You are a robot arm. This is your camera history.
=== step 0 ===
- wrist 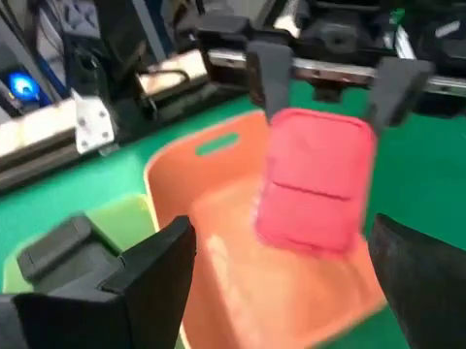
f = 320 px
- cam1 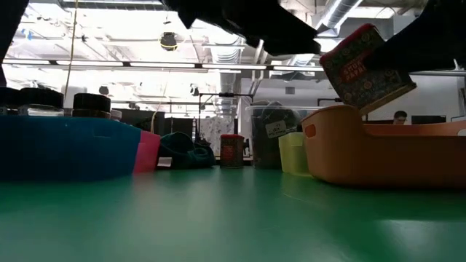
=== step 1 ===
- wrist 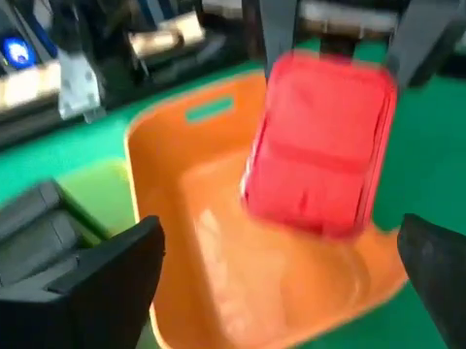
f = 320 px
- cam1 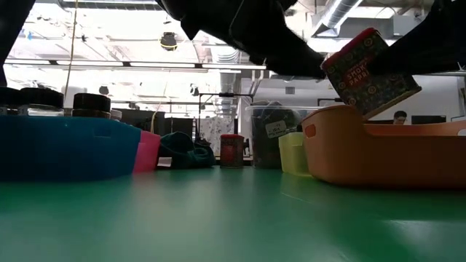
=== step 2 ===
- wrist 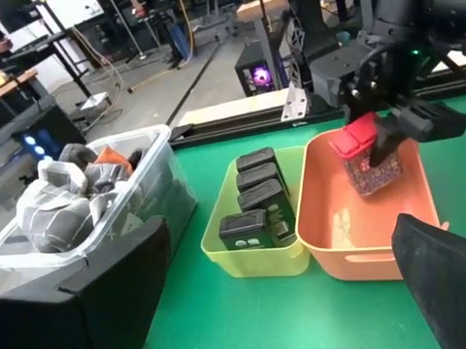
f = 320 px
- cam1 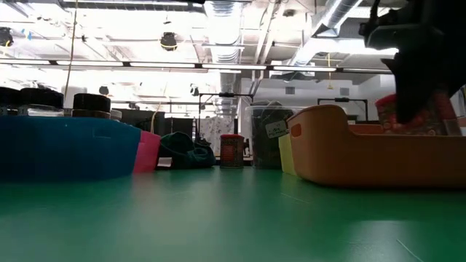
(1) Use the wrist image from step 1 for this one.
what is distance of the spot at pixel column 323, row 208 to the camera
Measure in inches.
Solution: Approximately 4.2 inches
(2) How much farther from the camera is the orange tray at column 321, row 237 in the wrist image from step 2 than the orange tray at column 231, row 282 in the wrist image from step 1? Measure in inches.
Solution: 5.8 inches
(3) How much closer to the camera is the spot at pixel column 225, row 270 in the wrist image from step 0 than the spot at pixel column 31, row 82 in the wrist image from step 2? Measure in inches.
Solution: 131.9 inches
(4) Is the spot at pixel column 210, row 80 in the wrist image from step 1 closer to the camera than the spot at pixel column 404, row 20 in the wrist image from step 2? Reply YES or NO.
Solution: NO
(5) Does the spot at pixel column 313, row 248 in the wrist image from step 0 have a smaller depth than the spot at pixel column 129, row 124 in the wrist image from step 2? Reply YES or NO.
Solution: YES
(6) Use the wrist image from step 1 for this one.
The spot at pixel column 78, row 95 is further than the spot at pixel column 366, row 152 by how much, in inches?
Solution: Approximately 12.4 inches
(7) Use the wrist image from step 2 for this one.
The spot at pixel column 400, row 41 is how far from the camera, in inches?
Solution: Approximately 10.8 inches
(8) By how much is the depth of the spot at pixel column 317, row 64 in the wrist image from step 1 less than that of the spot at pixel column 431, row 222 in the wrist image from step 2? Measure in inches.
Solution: 8.0 inches
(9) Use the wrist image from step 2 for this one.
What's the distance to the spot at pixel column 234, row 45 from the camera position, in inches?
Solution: Approximately 173.7 inches
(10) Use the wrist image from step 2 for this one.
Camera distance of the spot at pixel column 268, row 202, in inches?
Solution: Approximately 15.2 inches
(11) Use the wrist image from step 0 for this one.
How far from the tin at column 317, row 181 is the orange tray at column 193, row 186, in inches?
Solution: Approximately 8.5 inches
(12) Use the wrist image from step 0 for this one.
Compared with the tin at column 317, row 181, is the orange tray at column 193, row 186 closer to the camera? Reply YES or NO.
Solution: NO
